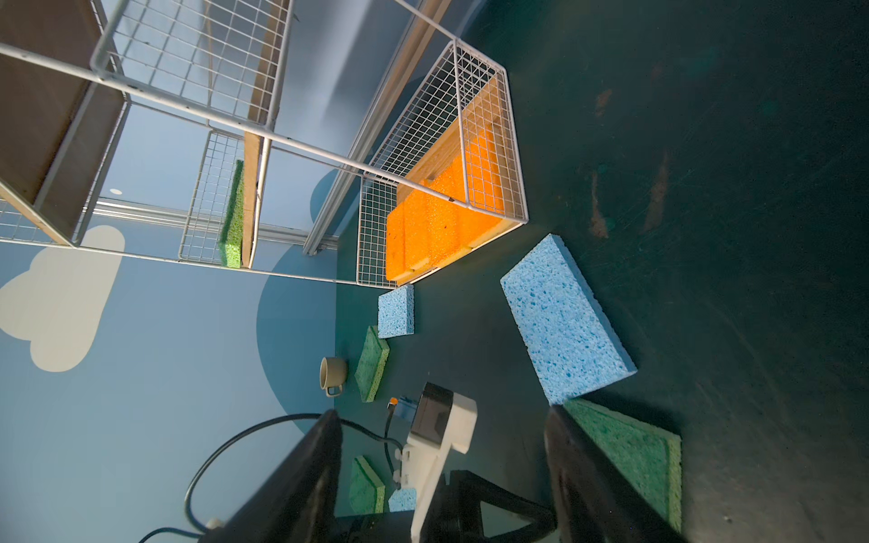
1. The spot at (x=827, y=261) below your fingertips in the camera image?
no
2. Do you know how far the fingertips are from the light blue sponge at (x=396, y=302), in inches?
17.2
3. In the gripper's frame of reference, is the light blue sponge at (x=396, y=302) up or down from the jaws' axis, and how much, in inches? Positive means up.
-8.4
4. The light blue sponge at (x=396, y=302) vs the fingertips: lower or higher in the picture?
higher
